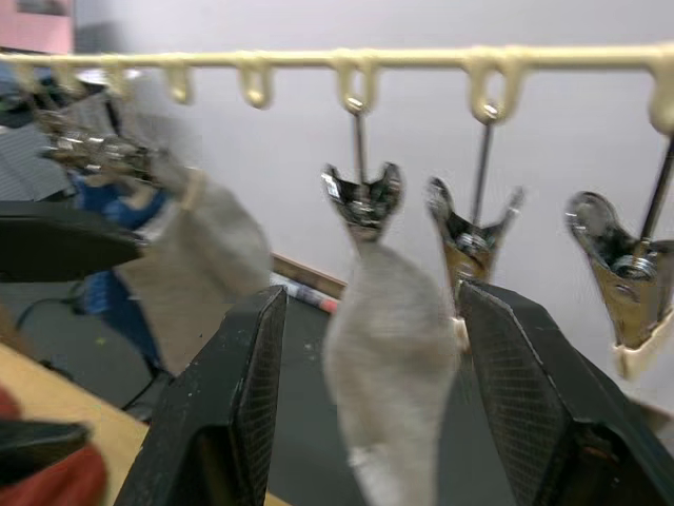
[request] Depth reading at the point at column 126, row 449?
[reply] 294mm
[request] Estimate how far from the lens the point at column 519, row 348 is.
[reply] 72mm
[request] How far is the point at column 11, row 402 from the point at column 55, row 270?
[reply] 266mm
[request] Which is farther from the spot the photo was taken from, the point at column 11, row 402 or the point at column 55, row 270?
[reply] the point at column 11, row 402
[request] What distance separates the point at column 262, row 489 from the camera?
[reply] 70mm
